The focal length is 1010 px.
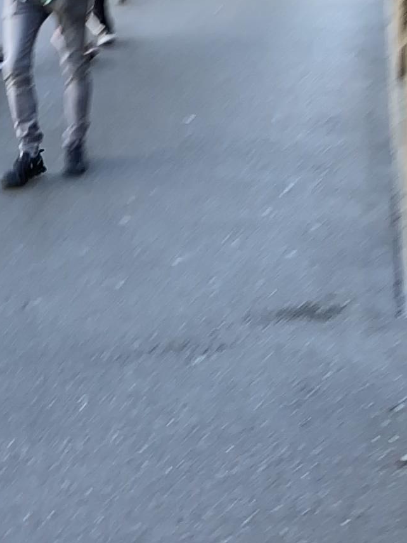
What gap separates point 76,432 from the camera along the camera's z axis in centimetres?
252

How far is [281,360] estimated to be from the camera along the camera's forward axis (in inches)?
112

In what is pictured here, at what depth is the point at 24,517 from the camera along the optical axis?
2.22 metres

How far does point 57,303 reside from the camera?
3.17m

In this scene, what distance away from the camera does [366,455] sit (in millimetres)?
2433

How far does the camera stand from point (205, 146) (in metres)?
4.80

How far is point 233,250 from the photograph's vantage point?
3.58m

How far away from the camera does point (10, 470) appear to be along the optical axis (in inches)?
93.3

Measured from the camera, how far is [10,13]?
4196mm
